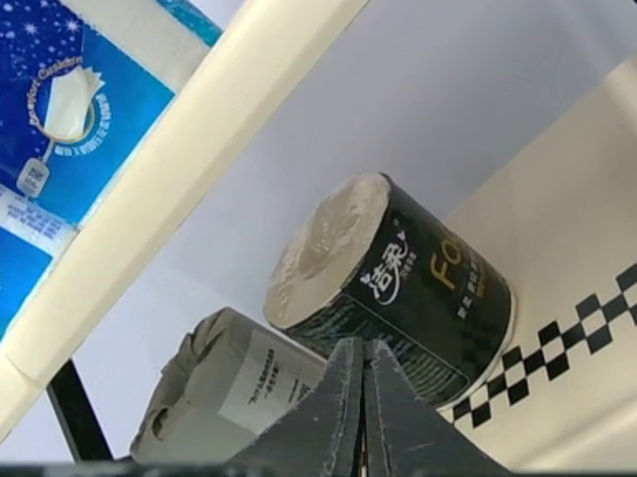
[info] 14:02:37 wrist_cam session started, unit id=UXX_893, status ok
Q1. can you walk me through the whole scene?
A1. two wrapped rolls sit on a pale surface, one in a dark printed wrapper and one in a greyish wrapper with a white label. a cream bar runs diagonally across the upper left with blue printed packaging beyond it, and there's a black checkered pattern on the right. the dark gripper fingers poke in from the bottom.

Q2. I want the one farther from the camera, the grey roll at [221, 383] or the dark roll at [395, 284]. Answer in JSON.
A2. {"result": "grey roll"}

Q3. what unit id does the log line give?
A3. UXX_893

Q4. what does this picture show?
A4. a close view from a robot gripper of a couple of wrapped rolls on a light surface, with blue packaging off to the upper left.

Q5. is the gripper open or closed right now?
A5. it looks closed

Q6. i need the depth for the checkered strip at [627, 300]
Give it in m. Answer in JSON.
A6. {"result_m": 0.281}

